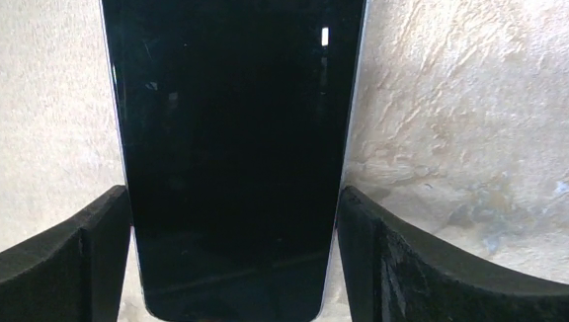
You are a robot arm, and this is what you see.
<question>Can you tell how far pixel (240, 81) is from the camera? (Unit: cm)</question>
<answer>About 11.9 centimeters.</answer>
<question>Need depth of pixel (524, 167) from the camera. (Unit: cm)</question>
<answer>About 14.2 centimeters.</answer>
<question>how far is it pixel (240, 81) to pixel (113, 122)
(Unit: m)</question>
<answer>About 0.065 meters.</answer>
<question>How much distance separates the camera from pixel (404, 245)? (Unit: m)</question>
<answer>About 0.095 meters.</answer>
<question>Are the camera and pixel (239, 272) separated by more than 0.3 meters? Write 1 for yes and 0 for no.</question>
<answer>0</answer>
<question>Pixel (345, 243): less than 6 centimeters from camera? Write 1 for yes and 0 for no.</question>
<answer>0</answer>
